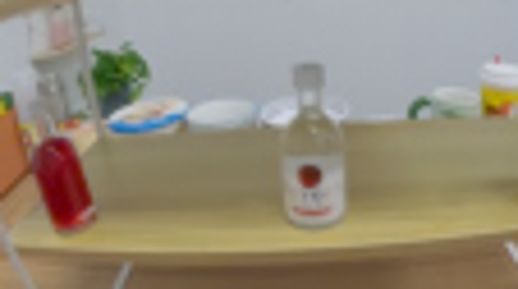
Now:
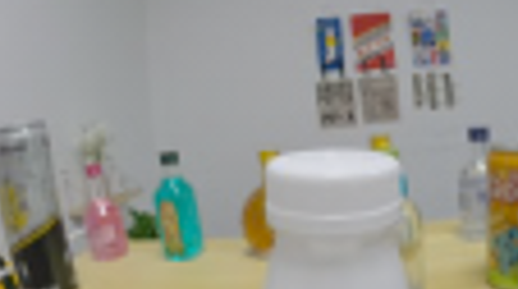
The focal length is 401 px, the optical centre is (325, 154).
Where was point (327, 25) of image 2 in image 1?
out of view
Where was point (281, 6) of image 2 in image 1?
out of view
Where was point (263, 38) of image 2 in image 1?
out of view
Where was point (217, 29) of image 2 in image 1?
out of view
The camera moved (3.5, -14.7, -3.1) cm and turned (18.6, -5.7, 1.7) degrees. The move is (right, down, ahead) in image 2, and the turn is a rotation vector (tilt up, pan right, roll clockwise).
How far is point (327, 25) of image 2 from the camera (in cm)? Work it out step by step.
Same point in image 1: out of view, so can't triangulate
Depth ≈ 200.1 cm
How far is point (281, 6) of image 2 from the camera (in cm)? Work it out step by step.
Same point in image 1: out of view, so can't triangulate
Depth ≈ 200.2 cm
